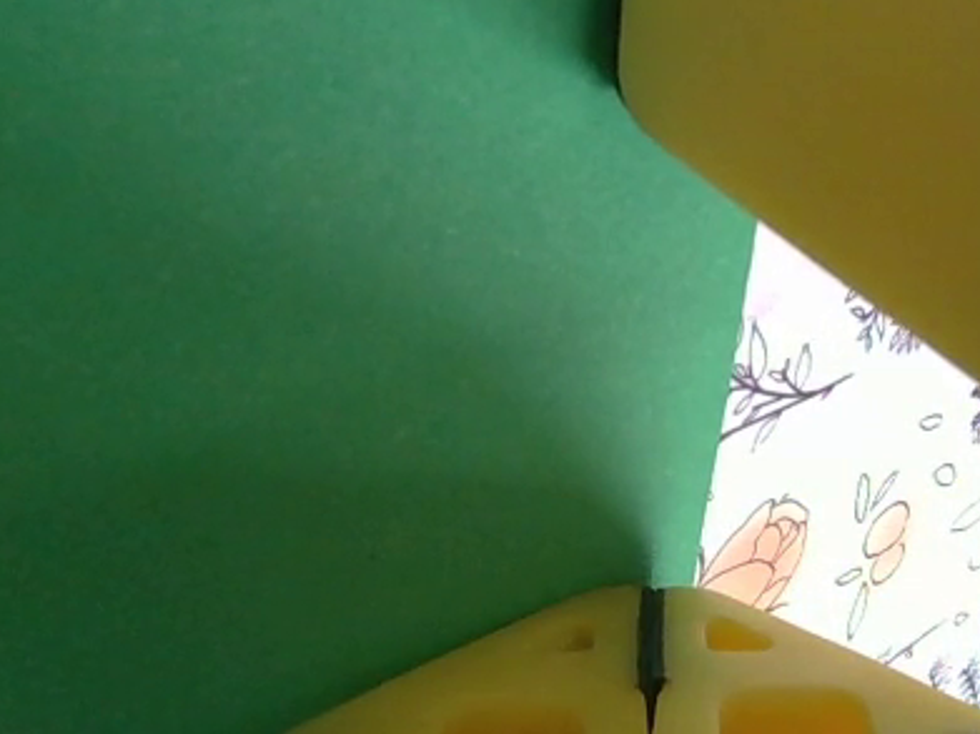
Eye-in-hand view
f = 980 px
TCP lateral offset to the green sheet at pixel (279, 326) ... Left: 2.3 centimetres
